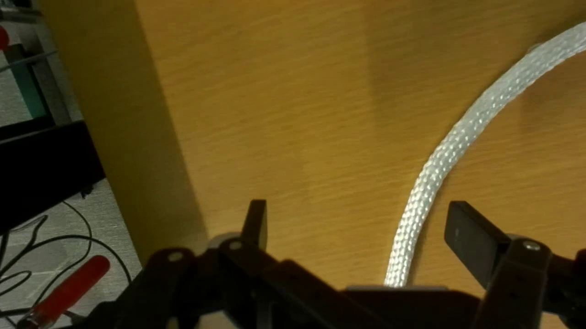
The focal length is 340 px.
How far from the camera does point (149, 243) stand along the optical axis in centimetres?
24.5

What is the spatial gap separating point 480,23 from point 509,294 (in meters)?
0.15

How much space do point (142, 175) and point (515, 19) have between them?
0.781 feet

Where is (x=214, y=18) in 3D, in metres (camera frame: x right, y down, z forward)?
(-0.045, -0.084, 0.189)

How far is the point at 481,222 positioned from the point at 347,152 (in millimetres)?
90

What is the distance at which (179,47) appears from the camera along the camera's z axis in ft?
0.64

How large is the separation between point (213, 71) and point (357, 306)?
163 mm

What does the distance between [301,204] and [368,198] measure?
44 mm

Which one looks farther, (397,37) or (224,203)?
(224,203)

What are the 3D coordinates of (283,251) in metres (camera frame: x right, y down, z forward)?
(-0.008, 0.060, 0.236)

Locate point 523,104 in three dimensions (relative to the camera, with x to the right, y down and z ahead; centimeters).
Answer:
(12.8, -3.5, 18.8)

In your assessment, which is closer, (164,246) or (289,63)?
(289,63)

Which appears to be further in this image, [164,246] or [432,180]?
[164,246]

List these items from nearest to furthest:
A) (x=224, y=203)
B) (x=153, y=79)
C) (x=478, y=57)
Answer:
(x=478, y=57) → (x=153, y=79) → (x=224, y=203)

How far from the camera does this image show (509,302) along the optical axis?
0.265 feet

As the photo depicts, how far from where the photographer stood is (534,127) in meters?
0.19

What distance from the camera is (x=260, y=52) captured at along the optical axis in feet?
0.63

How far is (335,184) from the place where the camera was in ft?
0.70

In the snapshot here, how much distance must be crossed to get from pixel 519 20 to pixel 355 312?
18.0cm

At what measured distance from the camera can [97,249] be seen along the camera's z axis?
1101 mm

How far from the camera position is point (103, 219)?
107.0 centimetres

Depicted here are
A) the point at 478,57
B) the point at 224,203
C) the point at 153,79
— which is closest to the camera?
the point at 478,57

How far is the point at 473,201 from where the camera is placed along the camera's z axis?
0.689ft
